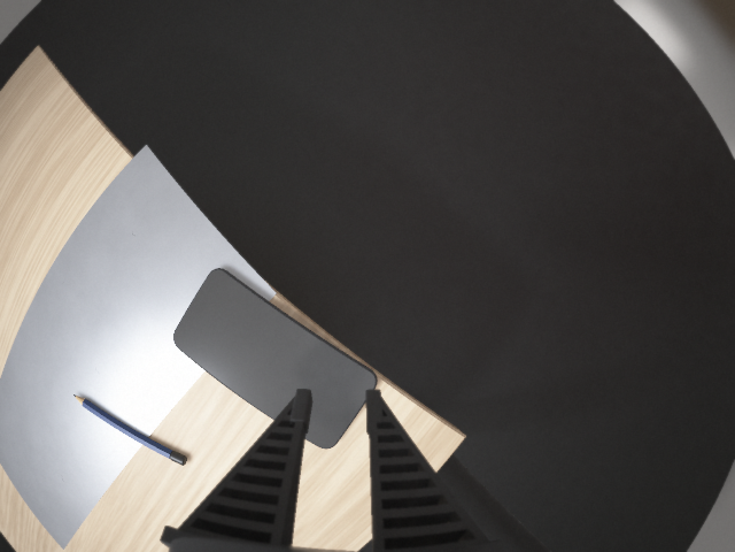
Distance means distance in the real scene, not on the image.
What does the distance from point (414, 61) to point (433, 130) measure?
0.350m

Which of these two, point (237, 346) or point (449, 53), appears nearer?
point (237, 346)

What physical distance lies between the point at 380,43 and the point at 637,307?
1579mm

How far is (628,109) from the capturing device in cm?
117.9

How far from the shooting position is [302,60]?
942 mm

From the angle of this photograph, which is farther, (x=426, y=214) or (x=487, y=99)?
(x=487, y=99)

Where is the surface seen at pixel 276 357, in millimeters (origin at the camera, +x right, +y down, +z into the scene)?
(-67, 59, 212)

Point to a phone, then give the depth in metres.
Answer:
(271, 357), 0.212 metres

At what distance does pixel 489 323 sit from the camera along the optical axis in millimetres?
891

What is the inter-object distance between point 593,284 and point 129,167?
133.6 centimetres

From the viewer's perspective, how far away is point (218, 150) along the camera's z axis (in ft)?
2.830

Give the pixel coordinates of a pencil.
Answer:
[132, 432]

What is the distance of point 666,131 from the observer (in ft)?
4.070

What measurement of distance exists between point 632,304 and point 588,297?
320mm

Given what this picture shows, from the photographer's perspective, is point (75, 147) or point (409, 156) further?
point (409, 156)

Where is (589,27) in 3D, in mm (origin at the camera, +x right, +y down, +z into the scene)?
(1636, -1830, 1292)

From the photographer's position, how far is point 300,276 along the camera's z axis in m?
0.844

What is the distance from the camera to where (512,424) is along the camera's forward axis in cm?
85.8

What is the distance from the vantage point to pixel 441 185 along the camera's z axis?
36.64 inches
